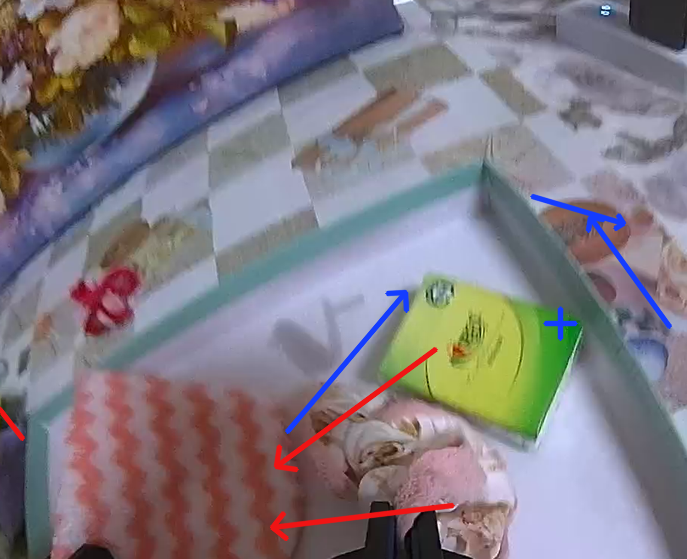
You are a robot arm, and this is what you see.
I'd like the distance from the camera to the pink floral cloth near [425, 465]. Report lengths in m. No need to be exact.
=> It's 0.12 meters away.
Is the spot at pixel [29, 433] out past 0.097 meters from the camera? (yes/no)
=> yes
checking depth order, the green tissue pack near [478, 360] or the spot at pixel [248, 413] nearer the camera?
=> The green tissue pack near [478, 360] sits closer.
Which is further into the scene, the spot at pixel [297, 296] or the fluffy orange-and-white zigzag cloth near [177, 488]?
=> The spot at pixel [297, 296] is the farther one.
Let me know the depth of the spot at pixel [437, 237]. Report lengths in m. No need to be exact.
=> Roughly 0.22 meters from the viewpoint.
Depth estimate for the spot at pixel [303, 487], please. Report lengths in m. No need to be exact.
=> Somewhere near 0.17 meters.
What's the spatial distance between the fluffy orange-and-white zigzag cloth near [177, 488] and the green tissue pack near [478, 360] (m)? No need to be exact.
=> ~0.12 meters
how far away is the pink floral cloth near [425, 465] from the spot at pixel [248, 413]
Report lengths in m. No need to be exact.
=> Somewhere around 0.09 meters.
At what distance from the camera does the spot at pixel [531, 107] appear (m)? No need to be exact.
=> 0.26 meters, roughly.
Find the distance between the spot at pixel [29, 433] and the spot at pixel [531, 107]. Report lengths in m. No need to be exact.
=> I'd say 0.36 meters.
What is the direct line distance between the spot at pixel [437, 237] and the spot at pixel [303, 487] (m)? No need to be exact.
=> Just about 0.13 meters.
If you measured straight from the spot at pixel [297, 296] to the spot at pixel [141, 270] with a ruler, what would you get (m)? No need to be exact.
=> I'd say 0.14 meters.
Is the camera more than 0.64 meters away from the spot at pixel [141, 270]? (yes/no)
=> no
